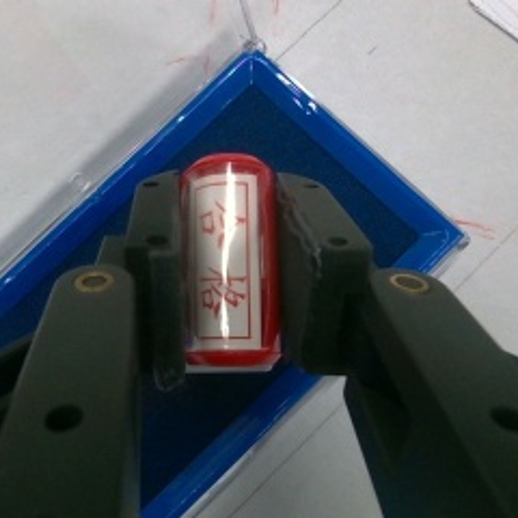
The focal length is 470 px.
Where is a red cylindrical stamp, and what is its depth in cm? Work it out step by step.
Pixel: (227, 182)
Endpoints: (227, 154), (233, 367)
Span in the image = √((233 - 227)² + (367 - 154)²) = 213 px
Real span ≈ 4.8 cm
Depth = focal length × real span / span in the image = 470 × 4.8 / 213 = 10.6 cm
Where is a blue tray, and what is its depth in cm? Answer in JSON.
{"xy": [253, 115], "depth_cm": 13.9}
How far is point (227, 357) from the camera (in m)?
0.100
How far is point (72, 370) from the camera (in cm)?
6.1
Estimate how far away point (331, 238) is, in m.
0.084
